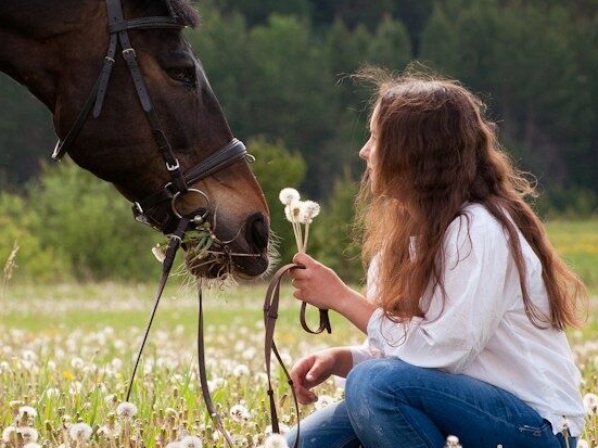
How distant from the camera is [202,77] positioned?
963 centimetres

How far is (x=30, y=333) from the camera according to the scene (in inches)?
1015

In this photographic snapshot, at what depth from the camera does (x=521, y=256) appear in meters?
8.23

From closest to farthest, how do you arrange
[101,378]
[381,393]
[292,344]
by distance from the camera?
[381,393], [101,378], [292,344]

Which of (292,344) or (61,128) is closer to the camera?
(61,128)

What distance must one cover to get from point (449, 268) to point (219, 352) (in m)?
10.0

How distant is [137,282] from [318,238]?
5.60 meters

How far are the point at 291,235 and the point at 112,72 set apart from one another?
35.5 metres

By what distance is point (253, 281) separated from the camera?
32.9 ft

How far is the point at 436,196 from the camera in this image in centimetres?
858

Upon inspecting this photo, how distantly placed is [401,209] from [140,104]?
4.09 feet

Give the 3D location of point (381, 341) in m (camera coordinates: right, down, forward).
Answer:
(0.28, 0.40, 8.23)

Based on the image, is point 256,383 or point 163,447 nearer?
point 163,447

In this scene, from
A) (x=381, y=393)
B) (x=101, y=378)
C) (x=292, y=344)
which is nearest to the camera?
(x=381, y=393)

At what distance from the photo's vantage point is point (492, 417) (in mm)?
8140

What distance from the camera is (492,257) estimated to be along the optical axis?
317 inches

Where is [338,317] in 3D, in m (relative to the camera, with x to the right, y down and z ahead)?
(0.63, 1.51, 38.41)

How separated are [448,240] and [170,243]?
146 cm

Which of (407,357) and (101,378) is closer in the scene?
(407,357)

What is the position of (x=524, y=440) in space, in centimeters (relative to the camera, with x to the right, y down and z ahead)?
(78, 75, 824)

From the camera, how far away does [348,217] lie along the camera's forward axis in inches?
1924

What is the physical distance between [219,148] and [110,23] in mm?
662

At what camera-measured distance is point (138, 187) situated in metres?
9.59
